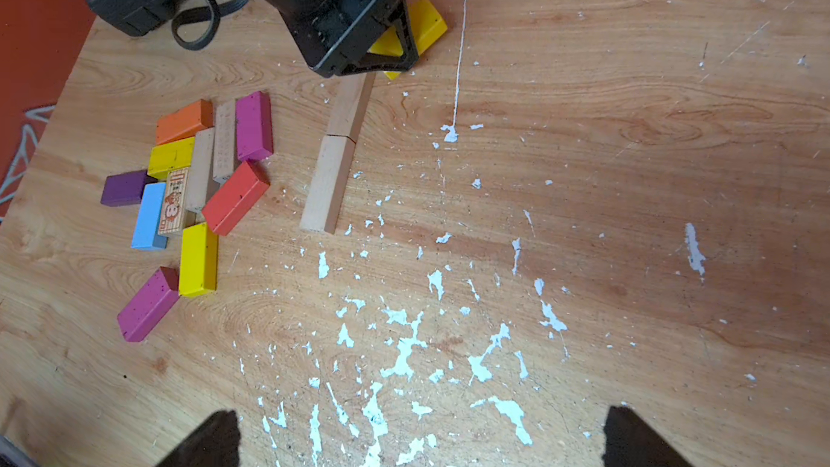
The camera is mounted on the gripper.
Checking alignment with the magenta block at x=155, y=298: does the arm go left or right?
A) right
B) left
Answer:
B)
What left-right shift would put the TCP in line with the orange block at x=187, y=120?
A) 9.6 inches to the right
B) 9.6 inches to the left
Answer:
B)
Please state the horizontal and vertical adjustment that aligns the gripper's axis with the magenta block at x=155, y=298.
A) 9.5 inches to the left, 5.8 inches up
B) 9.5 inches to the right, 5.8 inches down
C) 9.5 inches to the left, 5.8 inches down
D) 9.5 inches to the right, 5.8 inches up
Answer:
C)
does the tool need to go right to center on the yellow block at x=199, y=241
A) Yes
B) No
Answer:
B)
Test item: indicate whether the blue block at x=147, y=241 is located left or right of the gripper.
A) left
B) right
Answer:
A)
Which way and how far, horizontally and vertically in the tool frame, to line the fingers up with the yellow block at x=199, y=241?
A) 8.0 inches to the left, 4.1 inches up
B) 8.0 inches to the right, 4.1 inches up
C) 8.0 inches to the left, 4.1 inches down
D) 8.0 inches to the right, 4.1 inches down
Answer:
C)
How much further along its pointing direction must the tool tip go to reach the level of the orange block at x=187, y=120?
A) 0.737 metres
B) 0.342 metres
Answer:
B)
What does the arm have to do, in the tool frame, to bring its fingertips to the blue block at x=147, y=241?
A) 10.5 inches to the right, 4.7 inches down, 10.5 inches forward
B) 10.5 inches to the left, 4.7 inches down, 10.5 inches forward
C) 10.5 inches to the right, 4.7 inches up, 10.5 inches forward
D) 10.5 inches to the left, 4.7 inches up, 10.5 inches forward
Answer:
B)
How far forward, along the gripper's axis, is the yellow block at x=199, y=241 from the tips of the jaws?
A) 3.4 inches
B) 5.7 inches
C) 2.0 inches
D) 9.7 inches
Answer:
D)
